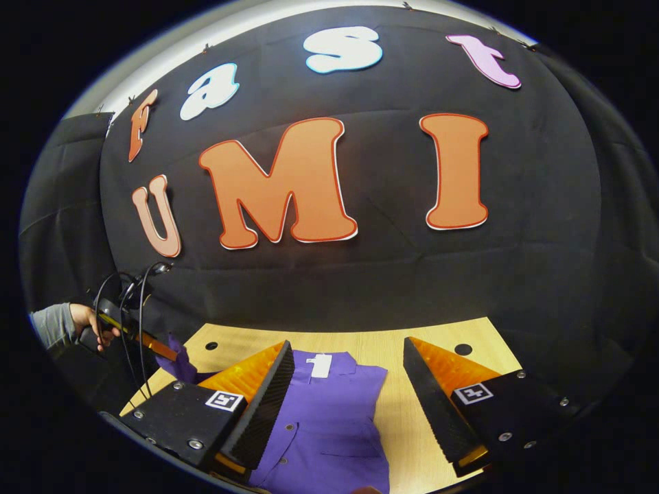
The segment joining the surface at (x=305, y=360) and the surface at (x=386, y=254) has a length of 41.3cm.
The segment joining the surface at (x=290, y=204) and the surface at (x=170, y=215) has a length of 40.2cm.
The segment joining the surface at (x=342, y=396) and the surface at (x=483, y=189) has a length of 63.4cm.
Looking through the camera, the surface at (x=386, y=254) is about 50.0cm away.
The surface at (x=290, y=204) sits 46.1cm from the camera.
